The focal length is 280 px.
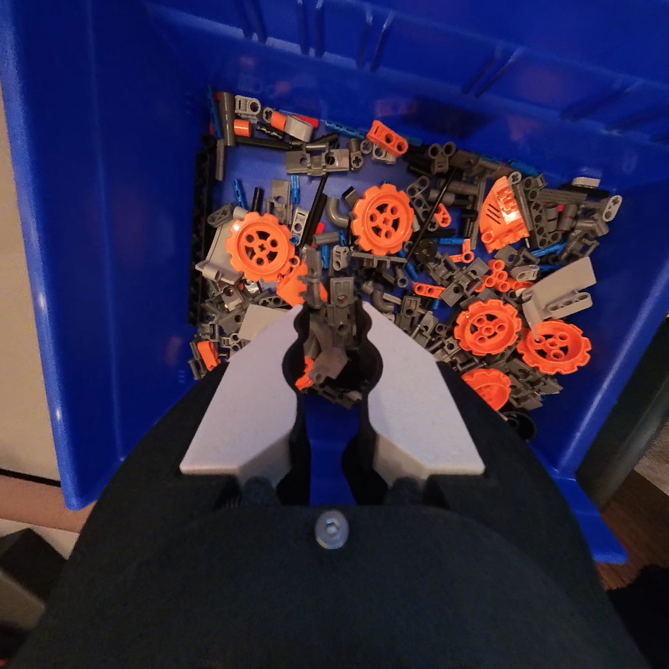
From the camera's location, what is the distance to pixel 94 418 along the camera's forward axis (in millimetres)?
125

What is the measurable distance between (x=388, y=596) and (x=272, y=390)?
0.05m

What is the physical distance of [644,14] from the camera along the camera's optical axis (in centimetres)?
7.9

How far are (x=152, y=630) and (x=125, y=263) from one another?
0.13m

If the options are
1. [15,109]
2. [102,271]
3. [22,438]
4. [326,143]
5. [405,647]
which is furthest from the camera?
[22,438]

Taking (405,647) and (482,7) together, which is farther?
(482,7)

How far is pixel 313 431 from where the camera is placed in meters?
0.19

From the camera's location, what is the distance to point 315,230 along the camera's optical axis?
181mm

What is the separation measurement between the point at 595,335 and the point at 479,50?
177mm

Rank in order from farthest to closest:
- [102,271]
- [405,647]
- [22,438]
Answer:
1. [22,438]
2. [102,271]
3. [405,647]

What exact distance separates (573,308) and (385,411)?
184mm

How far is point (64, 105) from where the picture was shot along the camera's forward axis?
0.09 meters

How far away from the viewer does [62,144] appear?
0.297 feet

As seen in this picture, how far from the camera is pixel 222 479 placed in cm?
6.1

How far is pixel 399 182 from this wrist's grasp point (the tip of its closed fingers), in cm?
9.4

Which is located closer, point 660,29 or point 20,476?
point 660,29

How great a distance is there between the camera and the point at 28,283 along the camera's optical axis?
0.621 ft

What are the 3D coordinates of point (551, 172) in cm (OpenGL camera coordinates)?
(13.5, 10.1, -17.5)

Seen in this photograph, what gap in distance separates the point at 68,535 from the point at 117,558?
0.27m

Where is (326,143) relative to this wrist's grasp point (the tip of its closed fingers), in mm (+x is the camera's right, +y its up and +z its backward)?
(-5, 94, -9)

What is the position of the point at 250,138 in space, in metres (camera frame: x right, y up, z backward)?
(-0.049, 0.114, -0.163)

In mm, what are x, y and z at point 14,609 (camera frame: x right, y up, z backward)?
(-232, -200, -204)

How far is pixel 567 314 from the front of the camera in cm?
18.9

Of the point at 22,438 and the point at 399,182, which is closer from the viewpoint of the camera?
the point at 399,182

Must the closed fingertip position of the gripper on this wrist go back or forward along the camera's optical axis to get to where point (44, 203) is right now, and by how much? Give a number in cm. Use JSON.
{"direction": "back", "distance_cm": 6.3}

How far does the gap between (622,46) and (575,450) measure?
0.691 feet

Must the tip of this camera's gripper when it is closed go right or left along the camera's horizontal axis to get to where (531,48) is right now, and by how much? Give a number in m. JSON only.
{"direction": "right", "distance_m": 0.067}
